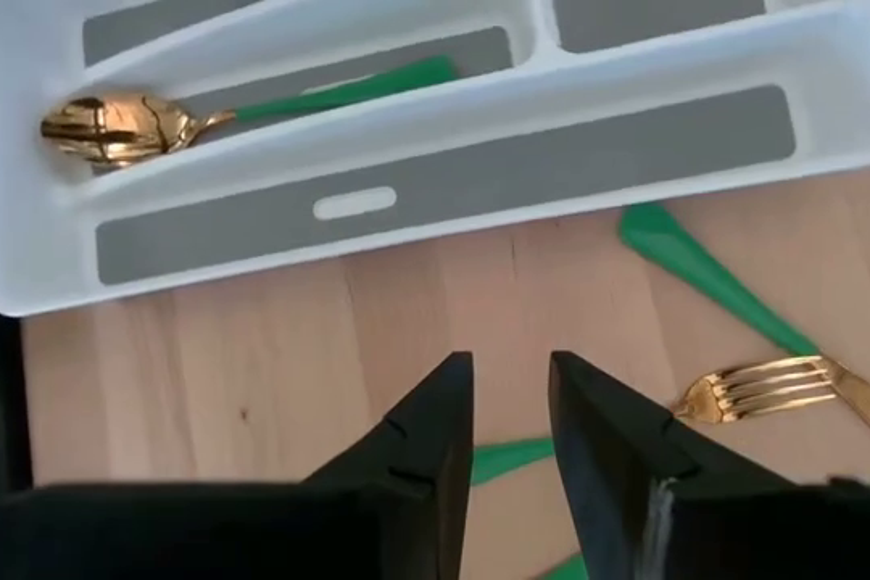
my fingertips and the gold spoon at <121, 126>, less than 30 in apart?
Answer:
yes
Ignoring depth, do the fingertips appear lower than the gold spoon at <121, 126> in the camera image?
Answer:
yes
